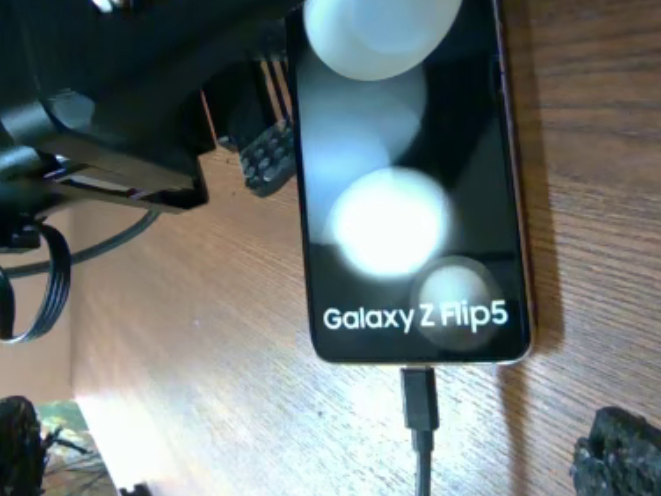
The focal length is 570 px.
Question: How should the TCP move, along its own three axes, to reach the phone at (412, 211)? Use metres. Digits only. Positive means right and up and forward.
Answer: [+0.028, +0.002, +0.086]

